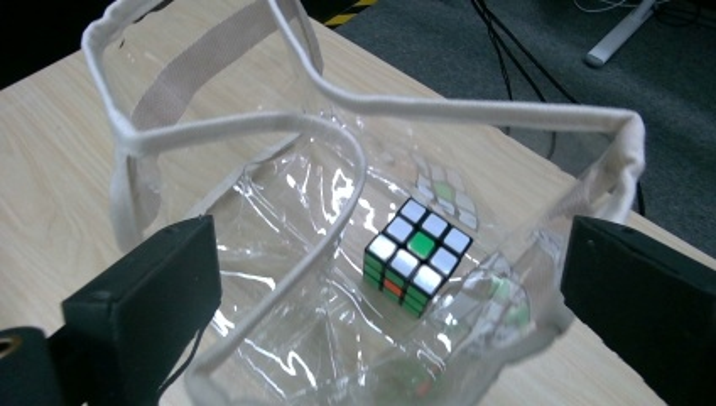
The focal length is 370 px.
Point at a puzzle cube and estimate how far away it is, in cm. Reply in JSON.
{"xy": [419, 247], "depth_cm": 25.6}
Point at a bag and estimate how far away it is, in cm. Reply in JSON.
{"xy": [311, 161], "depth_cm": 35.6}
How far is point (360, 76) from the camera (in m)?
0.415
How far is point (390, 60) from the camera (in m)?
1.356
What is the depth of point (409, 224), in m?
0.266
